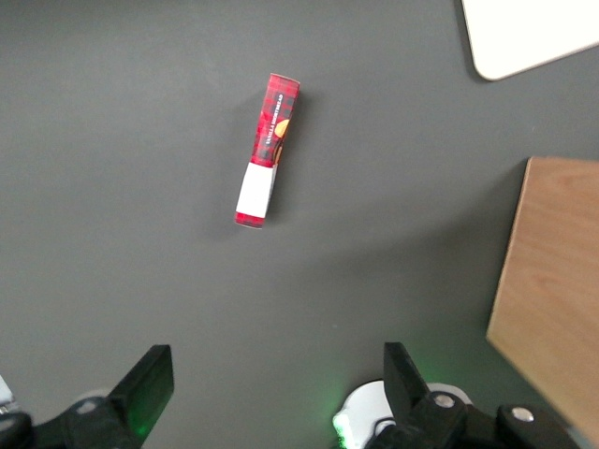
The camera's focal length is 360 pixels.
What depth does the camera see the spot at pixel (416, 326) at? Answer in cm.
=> 69.6 centimetres.
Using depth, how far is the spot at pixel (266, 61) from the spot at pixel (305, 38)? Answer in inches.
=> Roughly 2.7 inches.
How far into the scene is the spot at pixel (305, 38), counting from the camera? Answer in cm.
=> 55.2 centimetres.
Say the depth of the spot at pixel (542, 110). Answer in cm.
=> About 59.7 centimetres from the camera.
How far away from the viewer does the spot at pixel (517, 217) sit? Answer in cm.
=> Close to 63.4 centimetres.
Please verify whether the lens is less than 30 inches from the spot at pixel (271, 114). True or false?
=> True
